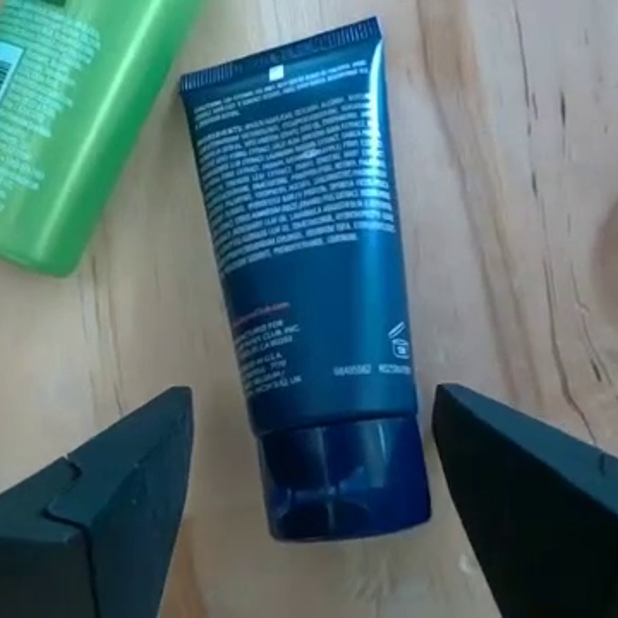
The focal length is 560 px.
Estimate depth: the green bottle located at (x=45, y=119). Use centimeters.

roughly 10.9 cm

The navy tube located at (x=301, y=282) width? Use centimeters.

roughly 3.3 cm

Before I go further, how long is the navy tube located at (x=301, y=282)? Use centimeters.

roughly 9.6 cm

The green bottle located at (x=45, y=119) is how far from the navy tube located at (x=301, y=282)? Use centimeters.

roughly 6.1 cm

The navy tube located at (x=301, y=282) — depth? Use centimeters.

roughly 9.8 cm

